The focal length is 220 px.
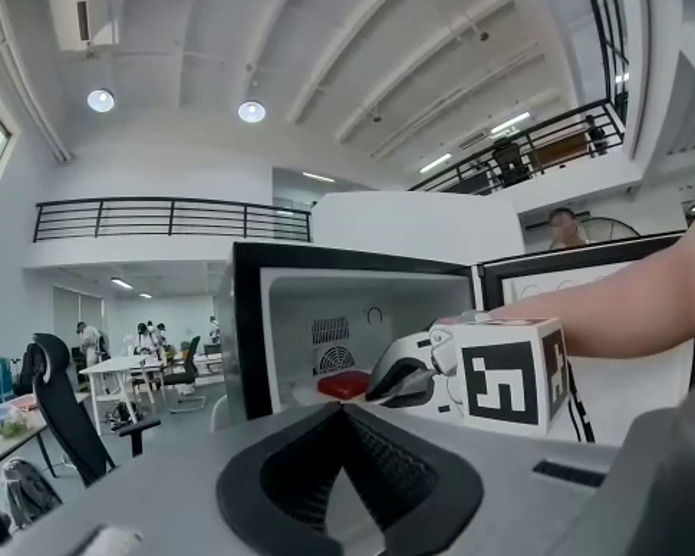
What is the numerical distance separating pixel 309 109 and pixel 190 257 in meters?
4.191

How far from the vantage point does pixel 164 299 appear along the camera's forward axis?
3793 mm

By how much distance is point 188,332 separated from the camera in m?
3.897

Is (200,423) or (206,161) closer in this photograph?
(200,423)

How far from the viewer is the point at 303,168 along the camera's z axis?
195.10 inches

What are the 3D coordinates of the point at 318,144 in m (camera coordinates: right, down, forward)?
(-0.755, -3.515, 5.254)

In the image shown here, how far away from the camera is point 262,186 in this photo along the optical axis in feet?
14.334

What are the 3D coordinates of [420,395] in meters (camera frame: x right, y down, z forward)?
(0.078, 0.124, 0.204)

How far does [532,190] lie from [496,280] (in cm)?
363.9

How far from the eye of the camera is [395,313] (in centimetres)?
52.0

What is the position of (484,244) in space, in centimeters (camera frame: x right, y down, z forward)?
(135.8, -34.9, 195.7)

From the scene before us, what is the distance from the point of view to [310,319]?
410 millimetres

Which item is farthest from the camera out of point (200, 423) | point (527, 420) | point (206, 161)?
point (206, 161)

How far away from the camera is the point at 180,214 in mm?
3338

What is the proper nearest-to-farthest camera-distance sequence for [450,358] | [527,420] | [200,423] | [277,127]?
[527,420] → [450,358] → [200,423] → [277,127]

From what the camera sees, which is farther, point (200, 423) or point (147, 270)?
point (147, 270)

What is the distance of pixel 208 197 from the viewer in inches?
144.90

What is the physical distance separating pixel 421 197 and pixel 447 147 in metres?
4.364

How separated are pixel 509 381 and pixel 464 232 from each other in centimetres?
237.8

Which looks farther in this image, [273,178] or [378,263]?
[273,178]

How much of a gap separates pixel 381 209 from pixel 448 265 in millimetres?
2926

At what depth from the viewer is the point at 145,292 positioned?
11.637 ft

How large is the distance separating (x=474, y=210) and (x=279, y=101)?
184.29 inches
